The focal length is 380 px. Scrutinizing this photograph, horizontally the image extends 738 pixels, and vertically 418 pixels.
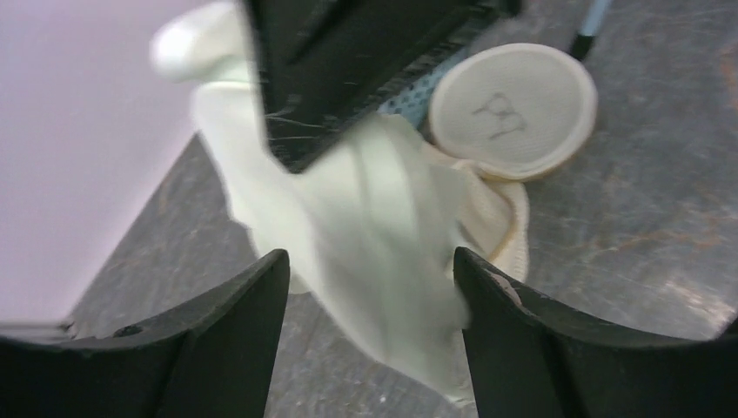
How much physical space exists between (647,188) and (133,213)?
768 millimetres

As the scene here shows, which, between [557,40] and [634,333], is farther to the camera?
[557,40]

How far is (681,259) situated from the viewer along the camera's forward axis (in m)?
0.30

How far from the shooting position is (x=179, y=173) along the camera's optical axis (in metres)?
0.65

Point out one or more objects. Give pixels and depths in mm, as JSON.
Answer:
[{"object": "hanging bra", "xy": [374, 218], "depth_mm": 118}]

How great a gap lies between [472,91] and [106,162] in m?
0.60

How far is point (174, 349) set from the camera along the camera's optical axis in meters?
0.06

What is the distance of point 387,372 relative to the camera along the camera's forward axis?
38.3 centimetres

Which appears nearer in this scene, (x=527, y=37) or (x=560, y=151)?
(x=560, y=151)

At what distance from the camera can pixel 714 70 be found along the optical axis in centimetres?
32.1

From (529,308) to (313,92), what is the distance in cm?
7.6

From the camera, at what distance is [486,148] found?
393mm

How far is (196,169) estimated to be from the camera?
631 mm

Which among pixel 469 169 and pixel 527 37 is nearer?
pixel 469 169

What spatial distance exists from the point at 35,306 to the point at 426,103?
2.557ft

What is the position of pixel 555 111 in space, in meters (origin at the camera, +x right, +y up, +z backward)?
(0.179, 0.098, -0.371)

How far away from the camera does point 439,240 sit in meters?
0.12

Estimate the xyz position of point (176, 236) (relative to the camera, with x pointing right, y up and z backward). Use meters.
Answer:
(-0.323, -0.043, -0.607)
